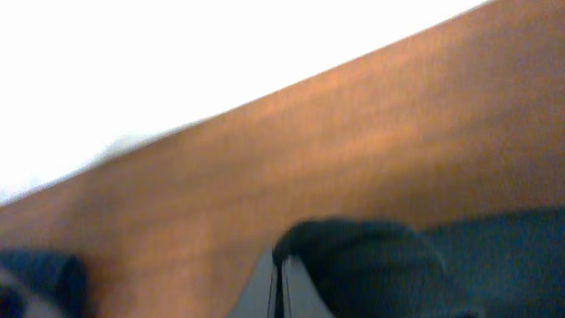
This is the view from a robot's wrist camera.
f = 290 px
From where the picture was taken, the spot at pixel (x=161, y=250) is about 30.2 cm away.
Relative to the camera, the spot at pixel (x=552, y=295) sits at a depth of 17.1 cm.
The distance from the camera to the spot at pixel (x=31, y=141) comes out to 32.0 cm.
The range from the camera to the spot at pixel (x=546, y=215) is 18.2 cm.
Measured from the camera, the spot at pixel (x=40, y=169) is 37.3 cm away.
